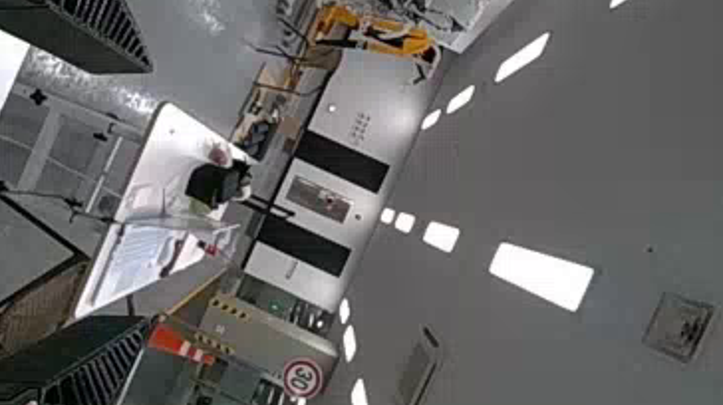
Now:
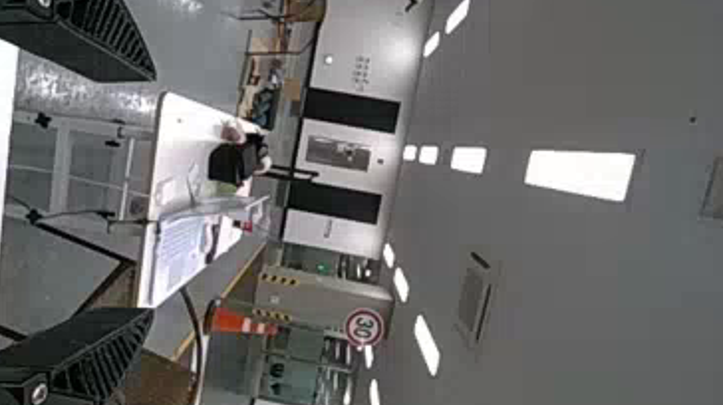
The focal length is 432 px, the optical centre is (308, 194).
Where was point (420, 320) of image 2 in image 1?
[359, 384]
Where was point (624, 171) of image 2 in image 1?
[581, 283]
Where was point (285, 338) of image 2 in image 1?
[220, 371]
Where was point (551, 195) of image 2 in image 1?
[510, 290]
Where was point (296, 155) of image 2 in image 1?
[278, 191]
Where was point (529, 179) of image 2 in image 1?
[493, 269]
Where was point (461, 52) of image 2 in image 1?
[457, 134]
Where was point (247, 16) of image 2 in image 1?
[264, 49]
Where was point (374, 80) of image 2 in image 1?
[370, 138]
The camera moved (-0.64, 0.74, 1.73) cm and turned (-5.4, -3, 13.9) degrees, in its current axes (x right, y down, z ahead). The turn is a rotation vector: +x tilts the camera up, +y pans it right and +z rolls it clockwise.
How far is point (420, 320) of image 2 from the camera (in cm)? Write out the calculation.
Match in image 1: (359, 384)
Lens distortion: small
Without the rotation = (359, 384) rotated by (5.4, 3, -13.9) degrees = (418, 319)
Parallax in x = 418 − 420 = -2 px, too small to triangulate
Depth ≈ 580.7 cm
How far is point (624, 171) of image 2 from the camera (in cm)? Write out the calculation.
Match in image 1: (581, 283)
Lens distortion: small
Without the rotation = (581, 283) rotated by (5.4, 3, -13.9) degrees = (620, 172)
Parallax in x = 620 − 624 = -4 px, too small to triangulate
Depth ≈ 234.7 cm
